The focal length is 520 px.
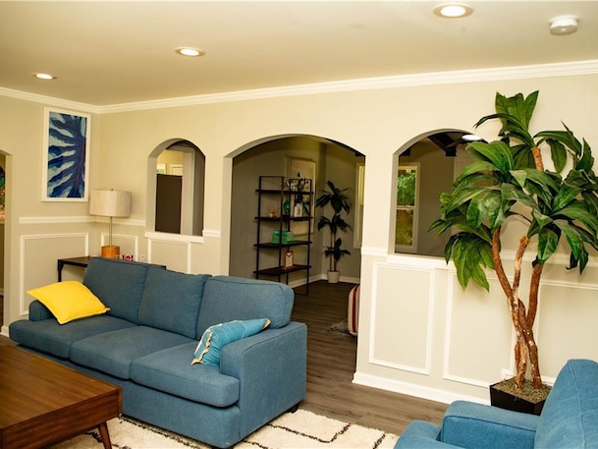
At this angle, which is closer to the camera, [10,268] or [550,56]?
[550,56]

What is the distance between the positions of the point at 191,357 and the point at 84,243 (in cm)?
319

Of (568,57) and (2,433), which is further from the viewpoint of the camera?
(568,57)

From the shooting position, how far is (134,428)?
3.27m

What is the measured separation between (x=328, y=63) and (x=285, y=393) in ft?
7.41

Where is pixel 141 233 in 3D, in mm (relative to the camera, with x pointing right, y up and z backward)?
(-1687, -95, -5629)

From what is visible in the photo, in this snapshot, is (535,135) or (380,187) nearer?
(535,135)

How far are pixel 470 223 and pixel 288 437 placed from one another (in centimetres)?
168

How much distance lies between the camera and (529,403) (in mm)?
3019

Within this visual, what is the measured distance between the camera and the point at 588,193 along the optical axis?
2.99 metres

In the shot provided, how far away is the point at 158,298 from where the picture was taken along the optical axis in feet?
13.0

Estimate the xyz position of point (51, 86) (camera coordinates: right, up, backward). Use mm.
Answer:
(-2295, 1275, -4867)

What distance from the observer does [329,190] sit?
925 cm

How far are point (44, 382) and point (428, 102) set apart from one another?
3156 millimetres

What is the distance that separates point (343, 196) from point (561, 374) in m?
7.15

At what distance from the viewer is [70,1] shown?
266cm

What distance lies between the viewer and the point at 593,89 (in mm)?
3384

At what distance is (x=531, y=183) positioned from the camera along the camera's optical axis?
298cm

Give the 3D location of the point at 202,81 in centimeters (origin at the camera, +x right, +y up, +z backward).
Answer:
(-80, 119, -436)

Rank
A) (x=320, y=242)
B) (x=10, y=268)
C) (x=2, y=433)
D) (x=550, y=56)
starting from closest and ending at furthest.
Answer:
(x=2, y=433), (x=550, y=56), (x=10, y=268), (x=320, y=242)

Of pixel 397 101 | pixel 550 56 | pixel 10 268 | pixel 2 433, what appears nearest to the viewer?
pixel 2 433

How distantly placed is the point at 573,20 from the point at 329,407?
2.83 m

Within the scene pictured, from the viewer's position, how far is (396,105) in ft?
13.3
